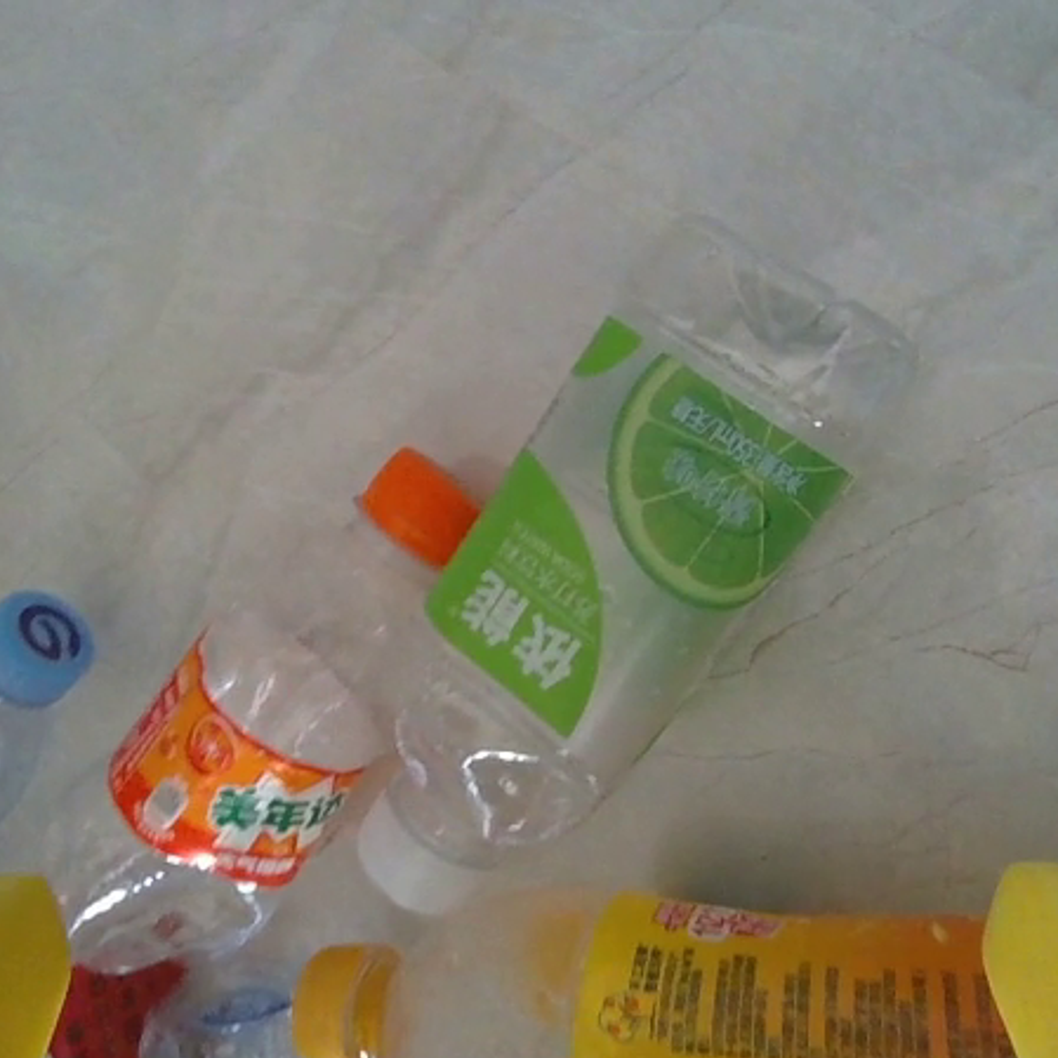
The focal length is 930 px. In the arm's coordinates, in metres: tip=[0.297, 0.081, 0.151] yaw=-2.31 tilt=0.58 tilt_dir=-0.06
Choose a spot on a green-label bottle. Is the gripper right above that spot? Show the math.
Green-label bottle: at (649, 566)
Going straight down, the gripper lands at: (744, 703)
Error right in the picture ≈ -0.008 m
Error up in the picture ≈ 0.034 m
Picture right, in the arm's axes = (cos(yaw), sin(yaw)) = (cos(-2.31), sin(-2.31)) = (-0.674, -0.739)
Picture up, in the arm's axes = (-sin(yaw), cos(yaw)) = (0.739, -0.674)
Move = error right × picture right + error up × picture up = -0.008 × (-0.674, -0.739) + 0.034 × (0.739, -0.674) = (0.031, -0.017) m
Target = tip + move = (0.297, 0.081) + (0.031, -0.017) = (0.328, 0.064) m
Distance to move = √(0.031² + (-0.017)²) = 0.035 m
Lined up (within 0.02 m)? 0.035 ≥ 0.02, so no
